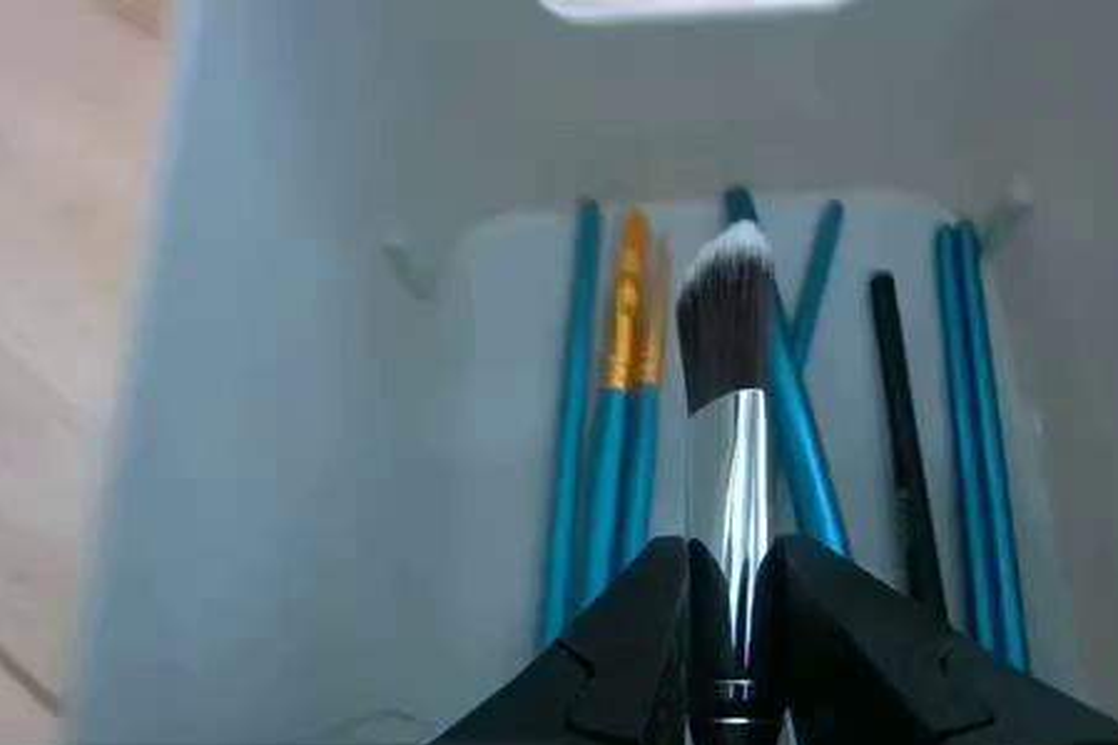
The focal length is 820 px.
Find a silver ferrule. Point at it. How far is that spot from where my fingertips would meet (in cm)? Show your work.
Where the fingertips would meet: pixel (745, 589), depth ~ 10.9 cm
Silver ferrule: pixel (728, 437), depth ~ 10.4 cm
Forward = object depth - fingertip depth = 10.4 - 10.9 = -0.5 cm
Right of the fingertips ~ -0.3 cm
Down from the fingertips ~ -2.0 cm
Distance = sqrt(forward**2 + right**2 + down**2) = sqrt((-0.5)**2 + (-0.3)**2 + (-2.0)**2) = 2.1 cm
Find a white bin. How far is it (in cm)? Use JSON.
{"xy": [402, 128], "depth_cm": 15.4}
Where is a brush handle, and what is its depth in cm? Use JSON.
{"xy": [588, 220], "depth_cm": 18.4}
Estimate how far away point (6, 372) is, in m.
0.173
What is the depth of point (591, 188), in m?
0.182
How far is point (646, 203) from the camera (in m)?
0.187
